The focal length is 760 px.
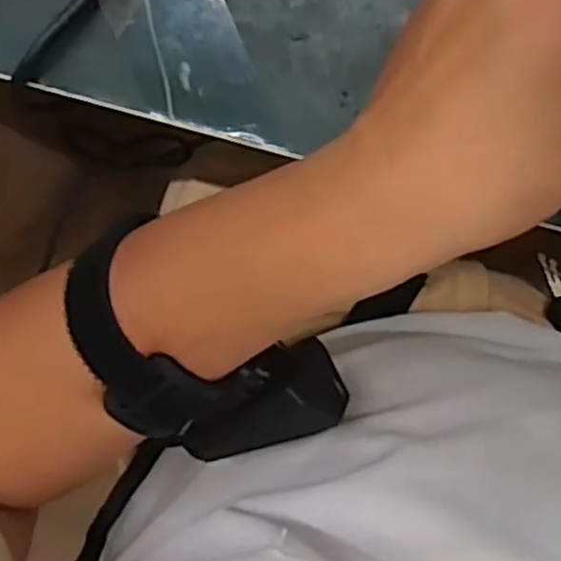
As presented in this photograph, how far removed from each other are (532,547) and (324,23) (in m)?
0.199

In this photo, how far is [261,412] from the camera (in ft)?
1.021

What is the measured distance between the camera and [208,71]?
284mm

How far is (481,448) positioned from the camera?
31.2cm

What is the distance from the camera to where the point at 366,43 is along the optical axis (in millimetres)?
275

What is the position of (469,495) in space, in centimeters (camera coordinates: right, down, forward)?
(7.0, 7.7, 29.1)

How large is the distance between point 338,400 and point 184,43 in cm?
15.3

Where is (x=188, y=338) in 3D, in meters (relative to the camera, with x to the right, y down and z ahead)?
(-0.030, 0.017, 0.255)

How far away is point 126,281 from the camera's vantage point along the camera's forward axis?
0.261 meters

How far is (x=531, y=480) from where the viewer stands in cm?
29.6

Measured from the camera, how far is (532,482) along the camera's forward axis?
29.5 centimetres

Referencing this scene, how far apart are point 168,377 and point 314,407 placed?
0.219ft

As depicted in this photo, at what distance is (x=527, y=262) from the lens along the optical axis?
1.710ft

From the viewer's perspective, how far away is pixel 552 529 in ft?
0.904

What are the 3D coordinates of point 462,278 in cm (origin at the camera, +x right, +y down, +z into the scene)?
(10.9, -0.3, 45.3)
